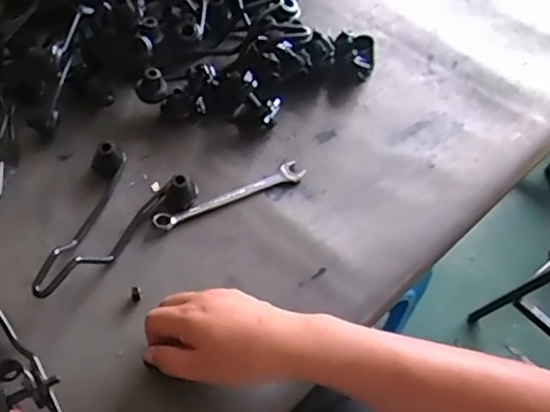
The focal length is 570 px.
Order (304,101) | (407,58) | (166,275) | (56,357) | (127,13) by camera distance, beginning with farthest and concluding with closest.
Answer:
1. (407,58)
2. (304,101)
3. (127,13)
4. (166,275)
5. (56,357)

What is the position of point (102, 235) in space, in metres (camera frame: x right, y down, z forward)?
(-0.176, 0.029, 0.554)

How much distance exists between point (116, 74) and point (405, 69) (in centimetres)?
34.9

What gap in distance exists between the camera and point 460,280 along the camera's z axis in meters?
1.494

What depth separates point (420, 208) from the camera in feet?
2.086

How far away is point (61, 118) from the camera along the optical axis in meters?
0.622

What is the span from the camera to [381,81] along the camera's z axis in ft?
2.370

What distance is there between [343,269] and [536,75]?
1.317 feet

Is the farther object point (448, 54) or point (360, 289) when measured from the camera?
point (448, 54)

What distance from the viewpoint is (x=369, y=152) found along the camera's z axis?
67.3 cm

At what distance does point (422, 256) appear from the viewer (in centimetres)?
60.6

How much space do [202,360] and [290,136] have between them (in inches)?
12.44

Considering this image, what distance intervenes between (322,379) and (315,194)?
24.2 centimetres

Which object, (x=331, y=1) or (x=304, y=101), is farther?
(x=331, y=1)

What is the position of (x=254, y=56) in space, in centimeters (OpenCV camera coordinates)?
(-2.9, -16.6, 68.2)

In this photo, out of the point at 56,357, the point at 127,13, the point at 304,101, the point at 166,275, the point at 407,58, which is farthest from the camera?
the point at 407,58

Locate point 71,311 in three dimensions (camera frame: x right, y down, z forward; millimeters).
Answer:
(-187, 97, 489)

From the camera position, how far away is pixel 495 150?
26.98 inches

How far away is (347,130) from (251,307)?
29.8 cm

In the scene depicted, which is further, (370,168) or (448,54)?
(448,54)

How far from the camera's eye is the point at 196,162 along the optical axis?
61.2cm

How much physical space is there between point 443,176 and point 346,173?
102mm

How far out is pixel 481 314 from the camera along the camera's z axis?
1.386 m
